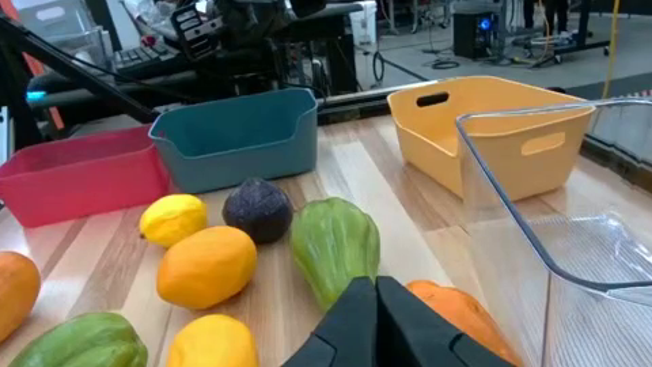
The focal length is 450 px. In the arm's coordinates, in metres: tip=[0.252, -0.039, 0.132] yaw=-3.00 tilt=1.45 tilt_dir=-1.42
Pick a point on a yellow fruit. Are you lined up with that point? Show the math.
Yellow fruit: pixel (212, 351)
Going straight down, the gripper lands: below the image
Error right in the image ≈ -0.086 m
Error up in the image ≈ 0.091 m
Image right, in the arm's axes = (cos(yaw), sin(yaw)) = (cos(-3.00), sin(-3.00)) = (-0.990, -0.141)
Image up, in the arm's axes = (-sin(yaw), cos(yaw)) = (0.141, -0.990)
Move = error right × image right + error up × image up = -0.086 × (-0.990, -0.141) + 0.091 × (0.141, -0.990) = (0.098, -0.078) m
Target = tip + move = (0.252, -0.039) + (0.098, -0.078) = (0.350, -0.117) m
Length of the move = √(0.098² + (-0.078)²) = 0.125 m
Lined up (within 0.02 m)? 0.125 ≥ 0.02, so no
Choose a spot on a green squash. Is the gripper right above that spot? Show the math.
Green squash: pixel (333, 234)
Going straight down, the gripper lands: below the image
Error right in the image ≈ -0.020 m
Error up in the image ≈ 0.199 m
Image right, in the arm's axes = (cos(yaw), sin(yaw)) = (cos(-3.00), sin(-3.00)) = (-0.990, -0.141)
Image up, in the arm's axes = (-sin(yaw), cos(yaw)) = (0.141, -0.990)
Move = error right × image right + error up × image up = -0.020 × (-0.990, -0.141) + 0.199 × (0.141, -0.990) = (0.048, -0.194) m
Target = tip + move = (0.252, -0.039) + (0.048, -0.194) = (0.300, -0.233) m
Length of the move = √(0.048² + (-0.194)²) = 0.200 m
Lined up (within 0.02 m)? 0.200 ≥ 0.02, so no
